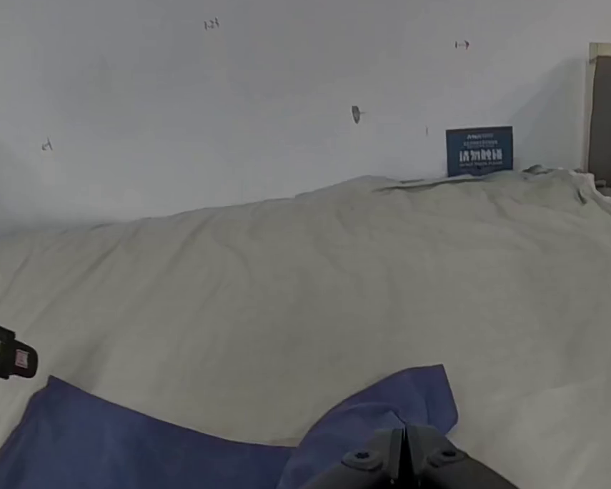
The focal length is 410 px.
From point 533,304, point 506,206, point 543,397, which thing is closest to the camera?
point 543,397

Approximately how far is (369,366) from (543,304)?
0.224m

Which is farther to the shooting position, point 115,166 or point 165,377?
point 115,166

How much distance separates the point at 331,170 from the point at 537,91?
0.576 m

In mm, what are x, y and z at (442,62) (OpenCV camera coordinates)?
(314, -450, 888)

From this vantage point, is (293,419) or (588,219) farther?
(588,219)

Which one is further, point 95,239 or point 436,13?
point 95,239

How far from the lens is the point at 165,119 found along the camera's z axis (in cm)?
106.1

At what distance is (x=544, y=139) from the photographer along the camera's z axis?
914 millimetres

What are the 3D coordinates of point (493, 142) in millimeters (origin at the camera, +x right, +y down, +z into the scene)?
(472, -269, 943)

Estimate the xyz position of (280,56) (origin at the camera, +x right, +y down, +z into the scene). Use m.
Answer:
(-0.080, -0.461, 0.947)

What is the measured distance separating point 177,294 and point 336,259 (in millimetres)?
265

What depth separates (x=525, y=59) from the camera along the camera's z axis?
840 millimetres

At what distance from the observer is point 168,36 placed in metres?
0.963

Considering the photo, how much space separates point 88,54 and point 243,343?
1.005 metres

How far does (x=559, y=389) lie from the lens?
1.032 ft

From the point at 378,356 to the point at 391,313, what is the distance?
77 mm

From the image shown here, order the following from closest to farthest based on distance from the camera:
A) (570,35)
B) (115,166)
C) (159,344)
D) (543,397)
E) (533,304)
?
1. (543,397)
2. (533,304)
3. (159,344)
4. (570,35)
5. (115,166)

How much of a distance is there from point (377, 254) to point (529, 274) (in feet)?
0.789

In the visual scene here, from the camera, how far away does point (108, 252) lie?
0.900m

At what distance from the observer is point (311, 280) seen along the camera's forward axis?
1.981 feet

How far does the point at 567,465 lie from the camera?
0.817 ft

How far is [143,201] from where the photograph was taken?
117.5cm
